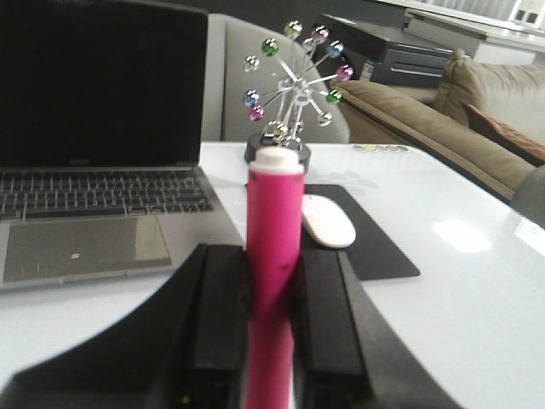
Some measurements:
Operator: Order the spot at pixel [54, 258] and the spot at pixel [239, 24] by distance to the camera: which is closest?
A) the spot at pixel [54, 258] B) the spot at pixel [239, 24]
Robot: A
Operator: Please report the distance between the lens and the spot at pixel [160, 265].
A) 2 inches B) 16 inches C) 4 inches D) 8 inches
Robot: B
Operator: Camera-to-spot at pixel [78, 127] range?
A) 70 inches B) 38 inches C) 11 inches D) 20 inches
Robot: D
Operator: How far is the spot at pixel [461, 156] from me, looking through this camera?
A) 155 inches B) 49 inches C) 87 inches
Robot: B
